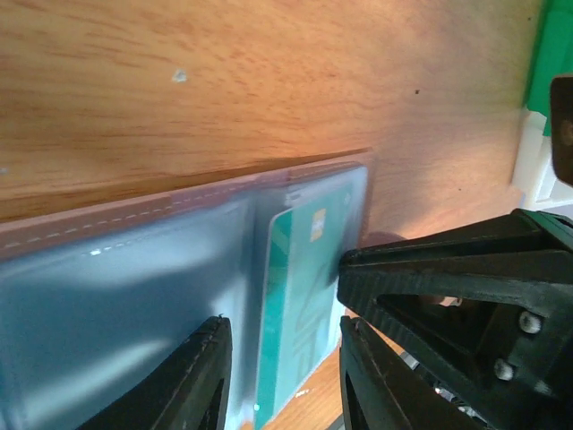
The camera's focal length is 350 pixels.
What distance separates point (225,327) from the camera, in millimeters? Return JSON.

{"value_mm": 90}

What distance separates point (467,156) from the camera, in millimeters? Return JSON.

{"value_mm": 264}

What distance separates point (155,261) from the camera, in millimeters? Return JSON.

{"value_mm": 79}

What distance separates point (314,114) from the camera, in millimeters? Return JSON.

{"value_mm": 116}

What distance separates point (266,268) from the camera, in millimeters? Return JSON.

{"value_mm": 108}

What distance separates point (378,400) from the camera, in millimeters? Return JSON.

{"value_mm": 63}

